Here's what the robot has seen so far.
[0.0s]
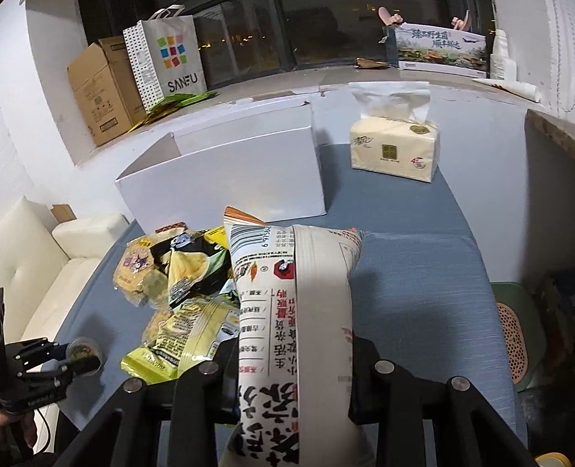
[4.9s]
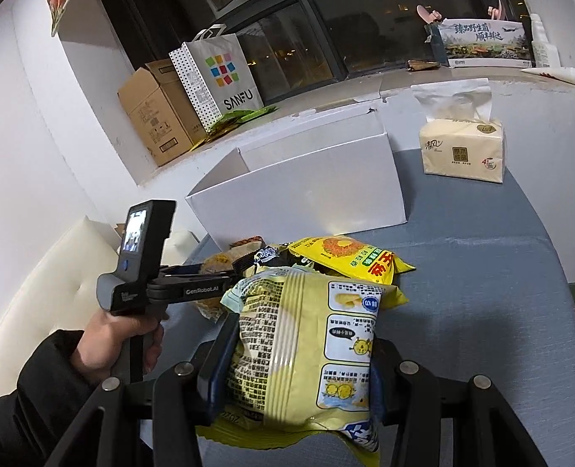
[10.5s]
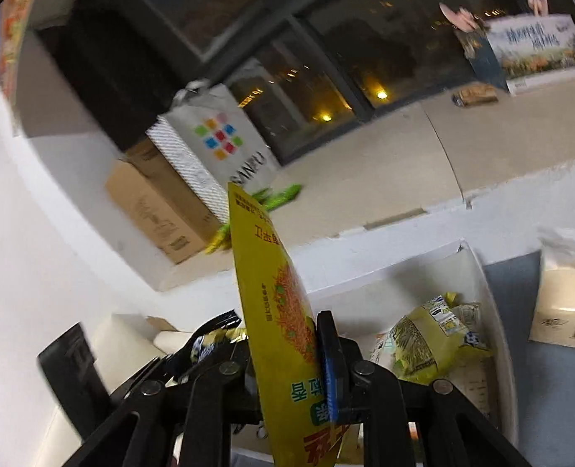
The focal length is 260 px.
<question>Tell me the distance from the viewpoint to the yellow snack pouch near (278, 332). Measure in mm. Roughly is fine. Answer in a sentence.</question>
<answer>In this image, the depth of the yellow snack pouch near (278, 332) is roughly 75 millimetres.</answer>
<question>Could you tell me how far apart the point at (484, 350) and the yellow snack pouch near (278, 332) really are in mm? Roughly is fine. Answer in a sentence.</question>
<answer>The point at (484, 350) and the yellow snack pouch near (278, 332) sit about 194 millimetres from each other.</answer>
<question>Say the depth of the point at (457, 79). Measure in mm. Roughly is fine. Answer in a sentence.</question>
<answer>The depth of the point at (457, 79) is 525 millimetres.</answer>
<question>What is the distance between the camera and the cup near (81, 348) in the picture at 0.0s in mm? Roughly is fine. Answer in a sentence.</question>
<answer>In camera coordinates, the cup near (81, 348) in the picture at 0.0s has a depth of 199 millimetres.</answer>
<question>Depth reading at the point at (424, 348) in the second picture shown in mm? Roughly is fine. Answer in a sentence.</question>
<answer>Along the camera's viewing axis, the point at (424, 348) in the second picture shown is 173 millimetres out.</answer>
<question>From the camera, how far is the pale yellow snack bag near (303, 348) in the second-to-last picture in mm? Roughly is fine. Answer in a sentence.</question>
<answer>The pale yellow snack bag near (303, 348) in the second-to-last picture has a depth from the camera of 87 millimetres.</answer>
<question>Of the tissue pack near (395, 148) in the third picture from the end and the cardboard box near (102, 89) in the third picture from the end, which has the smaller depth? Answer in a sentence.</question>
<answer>Depth-wise, of the tissue pack near (395, 148) in the third picture from the end and the cardboard box near (102, 89) in the third picture from the end, the nearer is the tissue pack.</answer>
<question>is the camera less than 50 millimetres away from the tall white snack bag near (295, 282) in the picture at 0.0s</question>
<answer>nope</answer>
